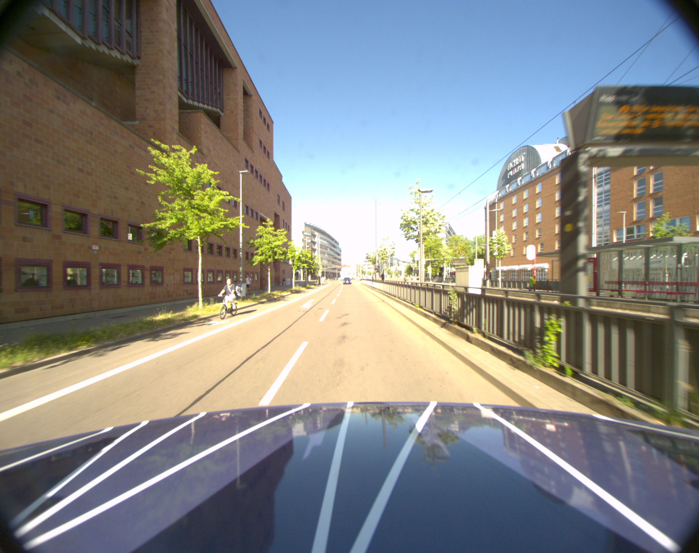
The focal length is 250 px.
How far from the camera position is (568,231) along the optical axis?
3.01 m

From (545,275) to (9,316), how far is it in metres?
58.5

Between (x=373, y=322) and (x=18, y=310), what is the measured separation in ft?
36.2

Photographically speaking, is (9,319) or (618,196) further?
(618,196)

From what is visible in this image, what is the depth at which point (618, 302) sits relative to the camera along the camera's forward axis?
1149cm

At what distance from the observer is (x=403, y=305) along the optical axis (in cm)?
1156

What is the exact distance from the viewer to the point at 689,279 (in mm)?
10704

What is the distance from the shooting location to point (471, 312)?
5129mm

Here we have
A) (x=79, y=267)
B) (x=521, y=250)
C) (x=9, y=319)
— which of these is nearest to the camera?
(x=9, y=319)

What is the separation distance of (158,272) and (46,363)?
343 inches

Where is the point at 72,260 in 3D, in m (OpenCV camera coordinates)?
(-10.06, -0.67, 8.87)

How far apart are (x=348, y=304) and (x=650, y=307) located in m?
12.9

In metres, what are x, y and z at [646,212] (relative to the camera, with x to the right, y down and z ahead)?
(34.57, -7.77, 28.72)

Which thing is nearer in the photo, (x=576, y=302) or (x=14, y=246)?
(x=576, y=302)

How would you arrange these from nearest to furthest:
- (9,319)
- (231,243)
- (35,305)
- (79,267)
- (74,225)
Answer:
(9,319) < (35,305) < (79,267) < (74,225) < (231,243)

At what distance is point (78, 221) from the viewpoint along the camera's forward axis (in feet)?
33.5

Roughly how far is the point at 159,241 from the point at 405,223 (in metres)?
11.2

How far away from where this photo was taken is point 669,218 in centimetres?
2661

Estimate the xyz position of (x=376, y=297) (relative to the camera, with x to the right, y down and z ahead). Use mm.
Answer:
(1973, 1378, 18795)

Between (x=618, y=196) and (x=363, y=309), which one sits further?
(x=618, y=196)

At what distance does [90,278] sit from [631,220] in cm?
4970

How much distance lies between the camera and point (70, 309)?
8802mm

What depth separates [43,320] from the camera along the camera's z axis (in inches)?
317
